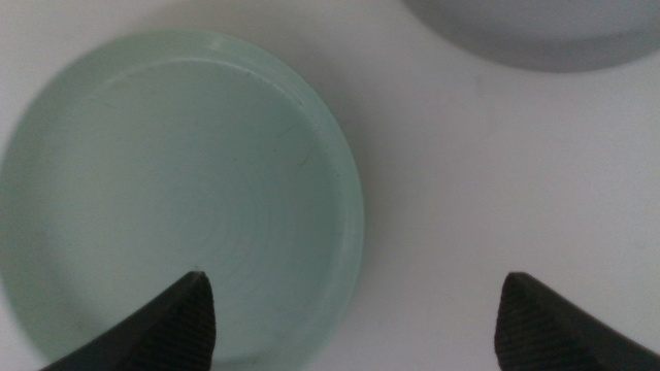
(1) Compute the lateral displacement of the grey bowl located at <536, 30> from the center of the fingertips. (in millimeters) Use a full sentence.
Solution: Taken left-right from the claw, the grey bowl located at <536, 30> is located 95 millimeters right.
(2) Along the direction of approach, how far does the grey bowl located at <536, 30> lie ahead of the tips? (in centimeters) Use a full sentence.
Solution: Along where the gripper points, the separation between its tips and the grey bowl located at <536, 30> is 14 centimeters.
